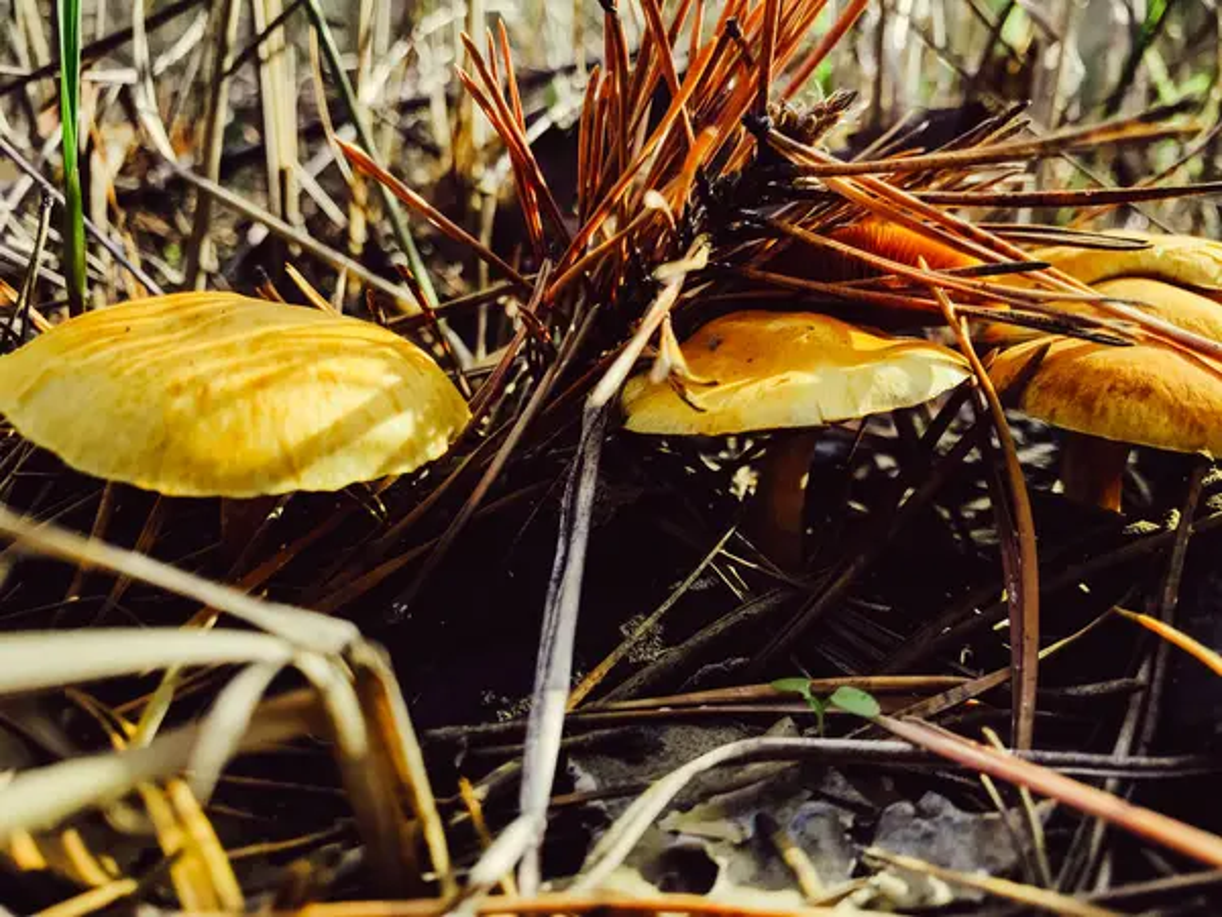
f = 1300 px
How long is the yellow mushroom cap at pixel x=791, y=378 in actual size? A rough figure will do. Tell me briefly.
About 6cm, I think.
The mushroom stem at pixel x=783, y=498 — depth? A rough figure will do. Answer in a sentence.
I'd say 24cm.
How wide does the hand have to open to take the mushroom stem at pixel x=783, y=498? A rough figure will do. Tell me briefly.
1cm, roughly.
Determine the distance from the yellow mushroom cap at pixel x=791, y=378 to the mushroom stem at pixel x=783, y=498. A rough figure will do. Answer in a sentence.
That's roughly 4cm.
